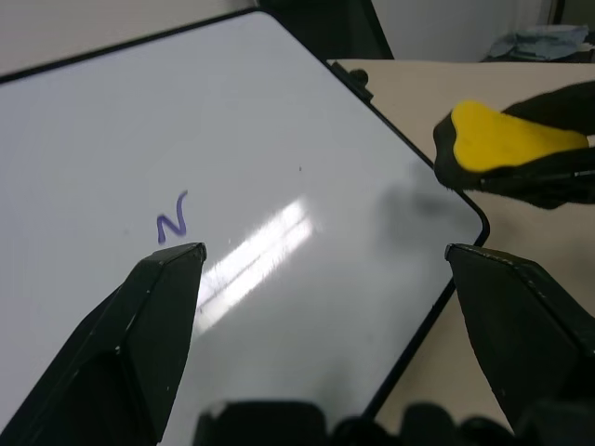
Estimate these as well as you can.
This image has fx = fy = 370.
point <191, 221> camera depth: 16.7 centimetres
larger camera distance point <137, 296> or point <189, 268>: Point <189, 268>
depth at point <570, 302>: 6.7 centimetres
